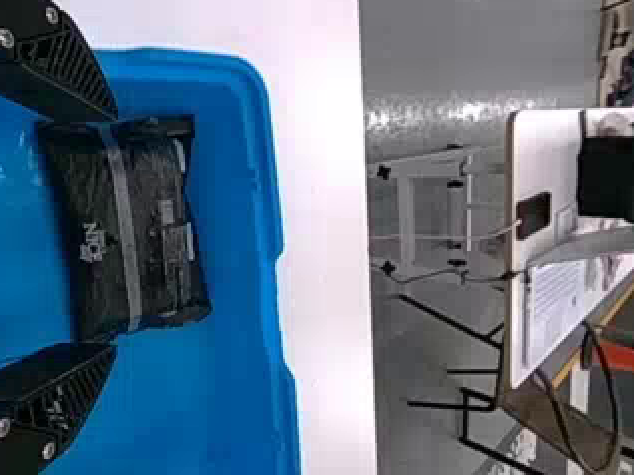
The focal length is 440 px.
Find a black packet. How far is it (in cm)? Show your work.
Location: (115, 163)
Edges: (63, 233), (188, 220)
Apparent size = √((188 − 63)² + (233 − 220)²) = 126 px
Real size ≈ 7.3 cm
Depth = focal length × real size / apparent size = 440 × 7.3 / 126 = 25.5 cm
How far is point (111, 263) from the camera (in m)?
0.251
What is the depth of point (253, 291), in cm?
28.0
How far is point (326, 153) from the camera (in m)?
0.398
